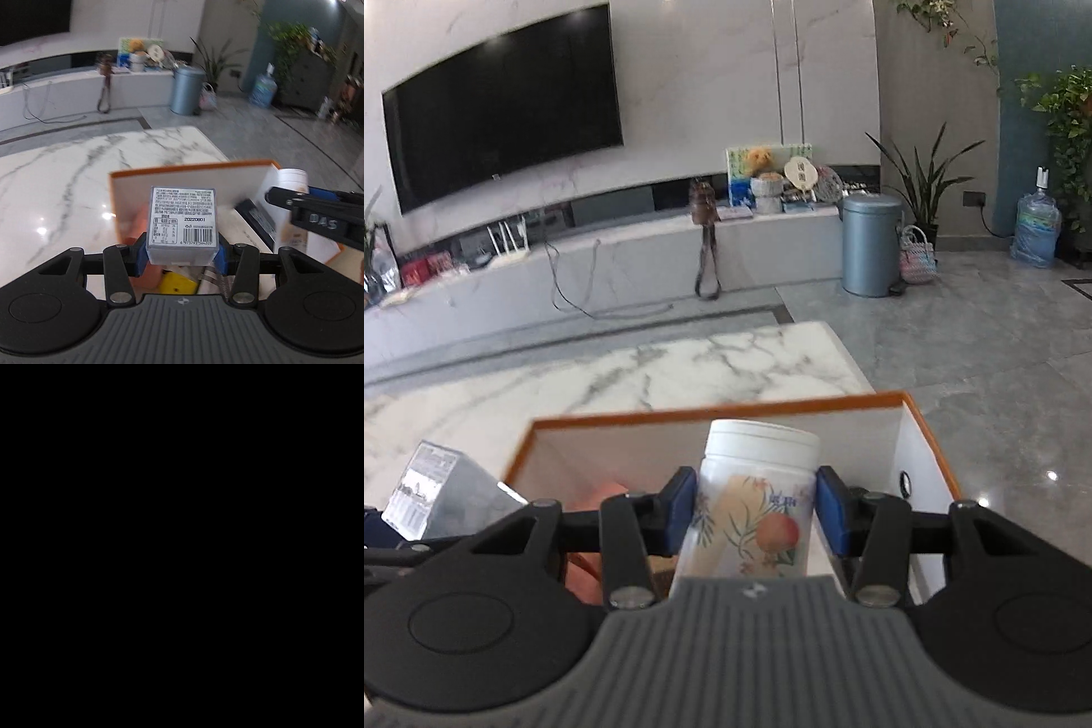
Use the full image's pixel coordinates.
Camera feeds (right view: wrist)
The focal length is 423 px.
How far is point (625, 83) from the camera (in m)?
1.427
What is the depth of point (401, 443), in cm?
45.7
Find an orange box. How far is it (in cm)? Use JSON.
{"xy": [926, 448], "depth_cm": 26.2}
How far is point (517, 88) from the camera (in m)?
1.258
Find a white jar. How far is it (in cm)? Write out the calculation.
Pixel: (756, 499)
Edges: (697, 499), (812, 511)
Apparent size = sqrt((812 - 697)^2 + (511 - 499)^2) = 116 px
Actual size: about 3.6 cm
Distance = focal length * actual size / apparent size = 423 * 3.6 / 116 = 13.1 cm
